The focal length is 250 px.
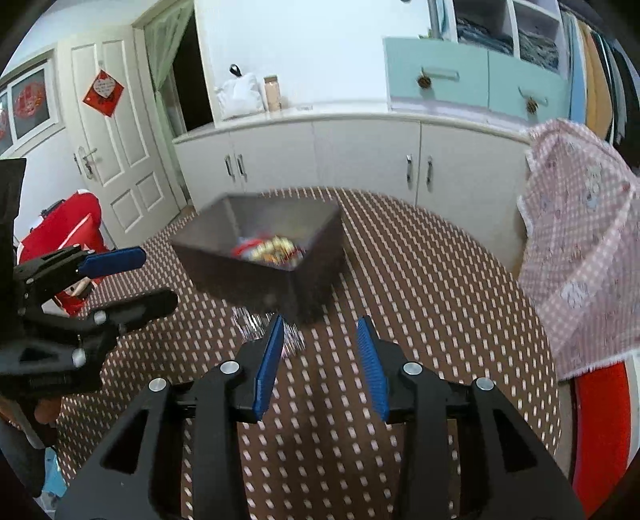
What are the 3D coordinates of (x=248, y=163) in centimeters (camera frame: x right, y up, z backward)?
(-29.3, 41.2, -95.5)

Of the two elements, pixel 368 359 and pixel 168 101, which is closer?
pixel 368 359

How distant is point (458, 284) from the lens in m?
0.210

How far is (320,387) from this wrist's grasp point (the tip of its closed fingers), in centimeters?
5.8

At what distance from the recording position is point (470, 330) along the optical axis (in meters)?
0.171

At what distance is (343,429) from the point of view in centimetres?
13.2

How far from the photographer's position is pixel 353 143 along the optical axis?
773 mm

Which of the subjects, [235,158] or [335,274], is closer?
[335,274]

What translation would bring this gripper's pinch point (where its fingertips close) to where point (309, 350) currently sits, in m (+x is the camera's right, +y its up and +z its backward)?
(-0.008, -0.031, -0.052)

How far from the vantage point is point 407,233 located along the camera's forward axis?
27.7cm

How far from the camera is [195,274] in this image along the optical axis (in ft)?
0.719

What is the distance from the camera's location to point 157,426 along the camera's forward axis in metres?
0.047

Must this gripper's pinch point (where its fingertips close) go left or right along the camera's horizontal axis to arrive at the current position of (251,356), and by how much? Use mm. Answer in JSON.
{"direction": "left", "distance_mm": 27}

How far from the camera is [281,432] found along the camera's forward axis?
0.437 ft

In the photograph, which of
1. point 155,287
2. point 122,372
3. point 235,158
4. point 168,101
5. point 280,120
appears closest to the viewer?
point 122,372

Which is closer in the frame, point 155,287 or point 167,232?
point 155,287

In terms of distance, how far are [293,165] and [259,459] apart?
92.6 centimetres

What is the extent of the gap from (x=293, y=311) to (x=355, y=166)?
75.6 cm

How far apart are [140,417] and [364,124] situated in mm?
858

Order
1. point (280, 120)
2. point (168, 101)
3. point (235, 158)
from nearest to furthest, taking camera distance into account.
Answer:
1. point (280, 120)
2. point (235, 158)
3. point (168, 101)

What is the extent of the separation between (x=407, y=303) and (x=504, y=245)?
2.914 feet

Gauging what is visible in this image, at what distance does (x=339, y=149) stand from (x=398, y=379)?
33.36 inches

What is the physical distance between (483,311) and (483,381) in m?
0.146

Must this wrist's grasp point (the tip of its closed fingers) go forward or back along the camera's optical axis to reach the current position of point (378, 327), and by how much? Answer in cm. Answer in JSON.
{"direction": "forward", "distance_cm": 6.1}

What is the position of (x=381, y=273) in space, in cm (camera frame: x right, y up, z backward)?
(6.1, -1.1, -23.5)

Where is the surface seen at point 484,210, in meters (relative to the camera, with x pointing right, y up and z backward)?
(0.597, 0.184, -0.741)

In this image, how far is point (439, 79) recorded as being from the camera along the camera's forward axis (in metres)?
0.590
